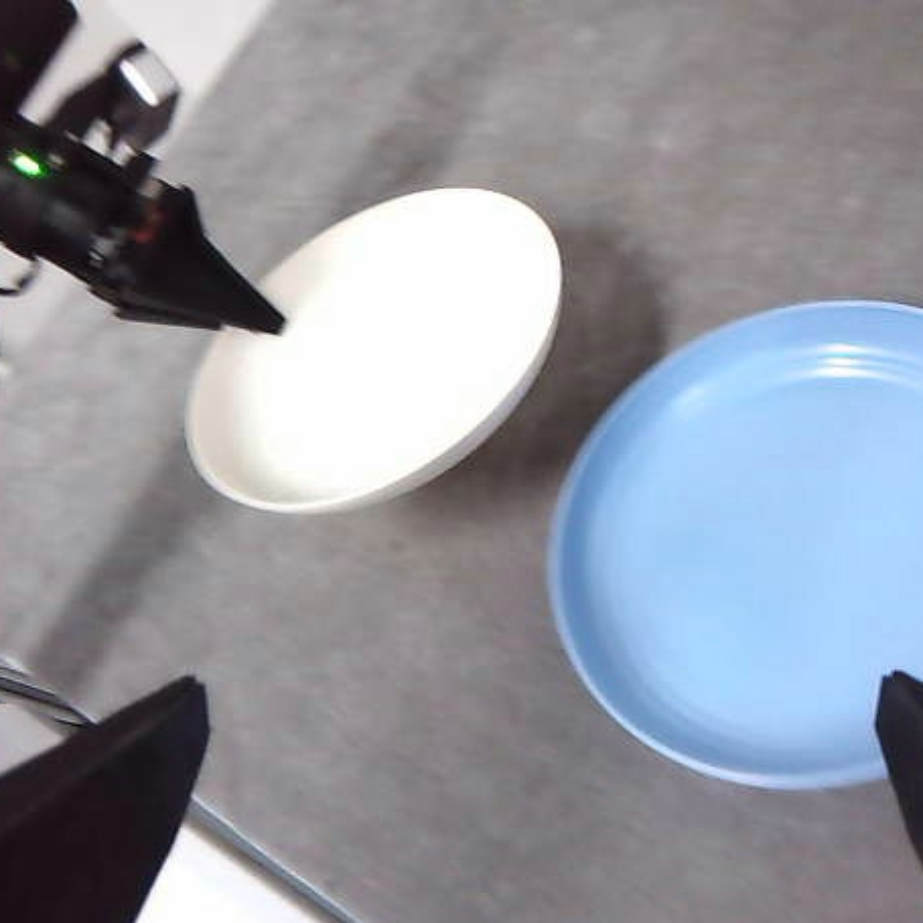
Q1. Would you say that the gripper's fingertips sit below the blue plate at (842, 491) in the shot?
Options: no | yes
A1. yes

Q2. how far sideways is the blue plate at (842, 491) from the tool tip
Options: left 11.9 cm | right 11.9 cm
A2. right 11.9 cm

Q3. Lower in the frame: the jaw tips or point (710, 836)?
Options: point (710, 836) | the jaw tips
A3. point (710, 836)

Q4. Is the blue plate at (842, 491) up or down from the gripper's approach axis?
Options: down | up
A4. down

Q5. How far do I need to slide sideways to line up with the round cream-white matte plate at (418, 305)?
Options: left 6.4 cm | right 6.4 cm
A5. left 6.4 cm

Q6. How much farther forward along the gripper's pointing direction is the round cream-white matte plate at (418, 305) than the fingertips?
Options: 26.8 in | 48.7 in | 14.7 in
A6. 14.7 in

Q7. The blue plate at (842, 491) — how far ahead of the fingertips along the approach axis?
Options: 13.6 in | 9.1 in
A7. 9.1 in

